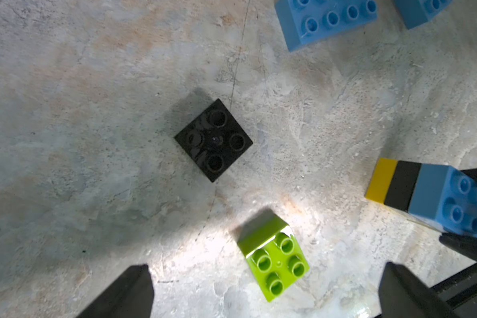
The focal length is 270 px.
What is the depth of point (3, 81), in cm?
13.5
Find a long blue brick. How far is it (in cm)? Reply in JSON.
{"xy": [321, 10], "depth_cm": 17.3}
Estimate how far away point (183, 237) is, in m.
0.162
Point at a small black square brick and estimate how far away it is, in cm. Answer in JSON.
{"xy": [214, 140], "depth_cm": 14.9}
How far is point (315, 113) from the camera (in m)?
0.192
